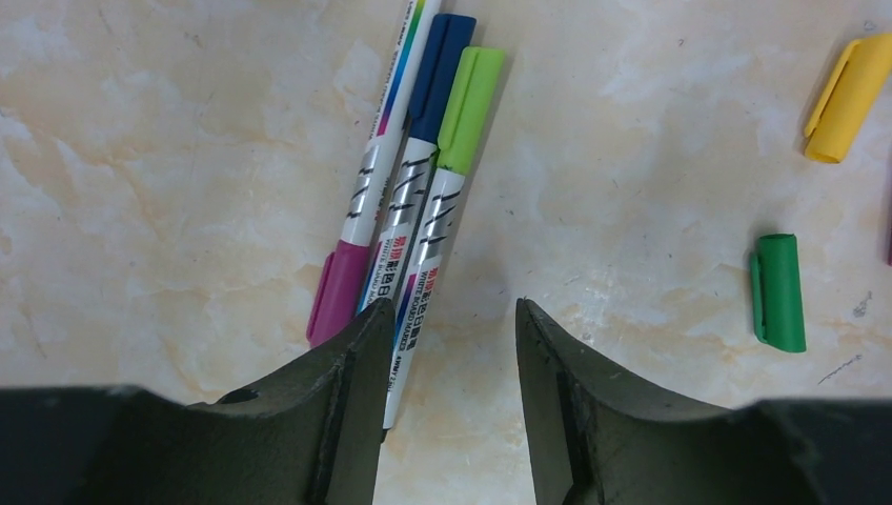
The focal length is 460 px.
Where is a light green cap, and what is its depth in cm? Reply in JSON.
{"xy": [470, 105], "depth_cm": 14.3}
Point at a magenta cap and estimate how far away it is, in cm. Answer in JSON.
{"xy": [339, 289], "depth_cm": 14.8}
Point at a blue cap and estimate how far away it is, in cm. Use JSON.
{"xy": [442, 74], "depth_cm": 14.2}
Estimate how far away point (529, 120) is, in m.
0.15
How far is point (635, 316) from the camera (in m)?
0.17
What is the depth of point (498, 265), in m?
0.16
